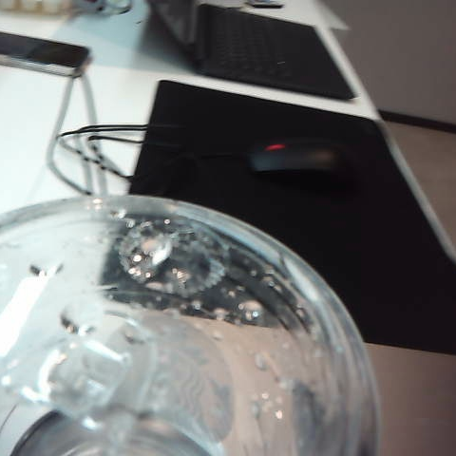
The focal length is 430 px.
Q: State the distance between the gripper fingertips and the mouse at (301, 157).
A: Something like 351 mm.
